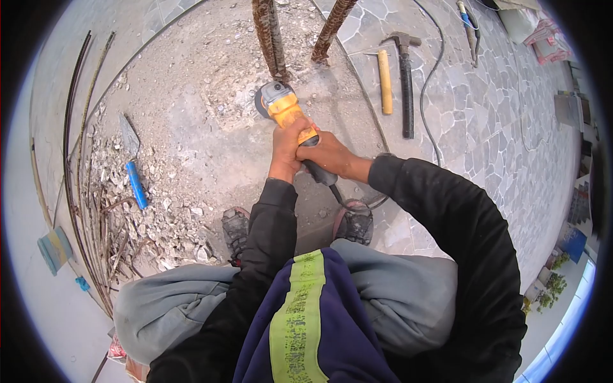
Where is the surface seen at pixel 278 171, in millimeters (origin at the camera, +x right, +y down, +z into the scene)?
(-50, -39, 375)

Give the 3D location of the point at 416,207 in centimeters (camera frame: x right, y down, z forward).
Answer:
(17.6, 2.4, 27.6)

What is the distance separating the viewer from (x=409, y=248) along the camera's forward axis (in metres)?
0.59

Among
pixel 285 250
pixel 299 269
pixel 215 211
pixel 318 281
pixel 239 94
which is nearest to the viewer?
pixel 318 281

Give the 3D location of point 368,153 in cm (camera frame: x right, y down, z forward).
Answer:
(17.0, -10.5, 50.3)

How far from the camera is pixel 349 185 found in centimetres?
53.1

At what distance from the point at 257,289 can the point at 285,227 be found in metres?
0.12

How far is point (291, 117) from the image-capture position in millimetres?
376

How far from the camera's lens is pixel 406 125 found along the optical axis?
0.45 metres

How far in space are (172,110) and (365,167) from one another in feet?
1.74

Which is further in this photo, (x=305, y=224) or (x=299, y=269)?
(x=305, y=224)

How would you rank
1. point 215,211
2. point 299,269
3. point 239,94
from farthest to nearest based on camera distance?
point 215,211 > point 239,94 > point 299,269

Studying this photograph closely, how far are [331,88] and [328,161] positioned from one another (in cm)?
22.9

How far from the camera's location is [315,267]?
0.28 meters

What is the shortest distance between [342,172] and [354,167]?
0.086 ft

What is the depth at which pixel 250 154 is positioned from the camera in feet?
1.63

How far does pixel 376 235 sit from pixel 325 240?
6.18 inches

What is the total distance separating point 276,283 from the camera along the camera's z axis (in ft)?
0.78

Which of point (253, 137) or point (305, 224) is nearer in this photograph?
point (253, 137)

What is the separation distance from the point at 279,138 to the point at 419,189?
0.895ft

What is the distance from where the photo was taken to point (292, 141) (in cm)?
36.6

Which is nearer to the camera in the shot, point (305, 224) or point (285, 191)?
point (285, 191)

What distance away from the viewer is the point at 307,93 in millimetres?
454
